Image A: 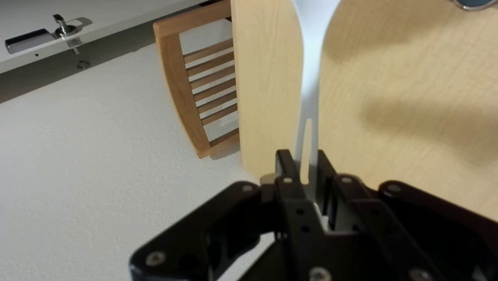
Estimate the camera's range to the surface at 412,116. From where the picture was taken, the surface at 412,116 is about 41.2 centimeters away.
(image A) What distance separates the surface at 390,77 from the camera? Along the camera's viewing axis, the surface at 390,77 is 40.7 centimeters out.
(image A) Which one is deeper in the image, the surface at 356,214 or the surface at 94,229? Between the surface at 94,229 and the surface at 356,214, the one lying at greater depth is the surface at 94,229.
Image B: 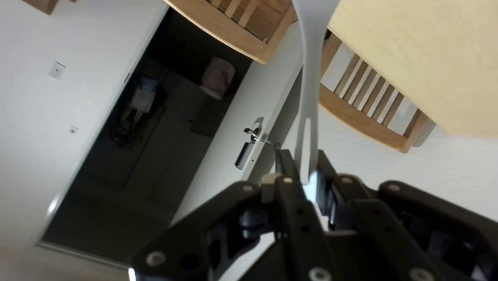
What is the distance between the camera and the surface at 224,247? In this image, the depth of the surface at 224,247 is roughly 10.5 centimeters.
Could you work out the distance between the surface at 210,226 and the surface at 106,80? The vector from the surface at 210,226 to the surface at 106,80 has a length of 236.9 centimeters.
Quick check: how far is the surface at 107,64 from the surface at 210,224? Straight-line distance, the surface at 107,64 to the surface at 210,224: 238.1 centimeters.
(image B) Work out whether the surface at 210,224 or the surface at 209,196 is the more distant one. Out of the surface at 210,224 and the surface at 209,196, the one further from the camera is the surface at 209,196.
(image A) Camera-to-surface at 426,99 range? The camera sees the surface at 426,99 at a depth of 38.3 centimeters.
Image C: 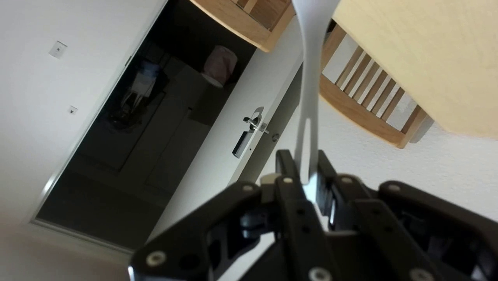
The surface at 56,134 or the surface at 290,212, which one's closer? Between the surface at 56,134 and the surface at 290,212, the nearer to the camera turns out to be the surface at 290,212.
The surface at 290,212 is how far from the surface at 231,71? Measured in 3D, the distance from the surface at 231,71 to the surface at 290,212 is 375.3 centimeters.
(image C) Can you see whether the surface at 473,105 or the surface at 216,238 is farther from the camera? Comparing how far the surface at 473,105 and the surface at 216,238 are from the camera, the farther is the surface at 473,105.
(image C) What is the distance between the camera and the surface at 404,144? The distance between the lens and the surface at 404,144 is 105.8 centimeters.
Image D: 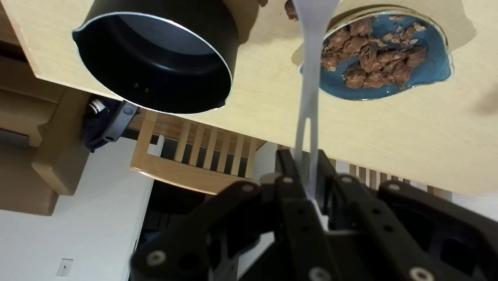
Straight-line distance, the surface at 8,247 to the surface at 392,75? The Euclidean distance from the surface at 8,247 to the surface at 392,75 measures 252.5 centimeters.
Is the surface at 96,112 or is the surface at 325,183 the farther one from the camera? For the surface at 96,112 versus the surface at 325,183, the deeper object is the surface at 96,112.
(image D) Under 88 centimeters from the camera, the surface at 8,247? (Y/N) N
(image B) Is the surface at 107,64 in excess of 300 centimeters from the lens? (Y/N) N
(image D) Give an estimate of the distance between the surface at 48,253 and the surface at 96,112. The surface at 48,253 and the surface at 96,112 sit about 105.0 centimeters from each other.
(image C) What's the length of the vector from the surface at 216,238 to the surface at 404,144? The distance separating the surface at 216,238 and the surface at 404,144 is roughly 112.2 centimeters.
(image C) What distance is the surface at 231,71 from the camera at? Seen from the camera, the surface at 231,71 lies at a depth of 372.3 centimeters.
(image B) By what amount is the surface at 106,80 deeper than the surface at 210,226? The distance from the camera to the surface at 106,80 exceeds that to the surface at 210,226 by 205.6 centimeters.
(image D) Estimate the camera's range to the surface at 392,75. The distance from the camera to the surface at 392,75 is 45.0 centimeters.
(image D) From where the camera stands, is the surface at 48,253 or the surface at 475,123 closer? Between the surface at 475,123 and the surface at 48,253, the nearer to the camera turns out to be the surface at 475,123.
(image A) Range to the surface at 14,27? From where the picture was taken, the surface at 14,27 is about 133.3 centimeters away.
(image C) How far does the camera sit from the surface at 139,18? Seen from the camera, the surface at 139,18 lies at a depth of 215.0 centimeters.
